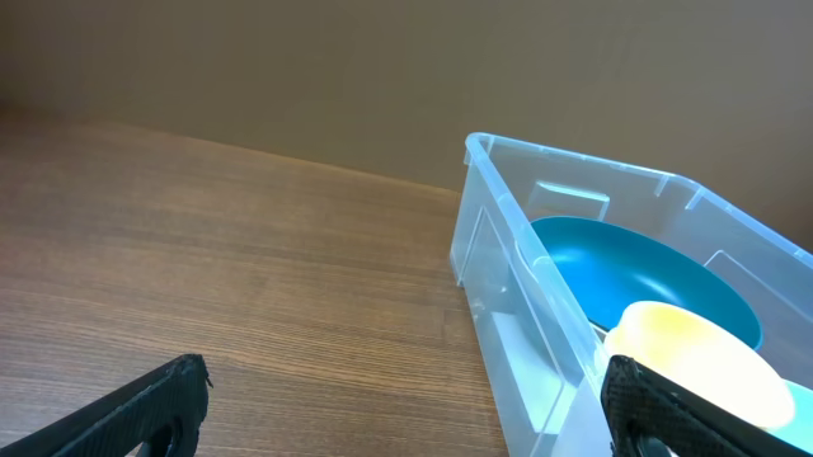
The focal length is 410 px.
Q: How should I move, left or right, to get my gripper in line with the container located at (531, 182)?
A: Right.
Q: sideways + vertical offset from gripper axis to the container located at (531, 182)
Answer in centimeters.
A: 13.6cm right, then 8.0cm down.
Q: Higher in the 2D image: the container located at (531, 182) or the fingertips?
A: The container located at (531, 182).
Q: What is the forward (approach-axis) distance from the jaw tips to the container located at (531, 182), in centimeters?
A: 35.9cm.
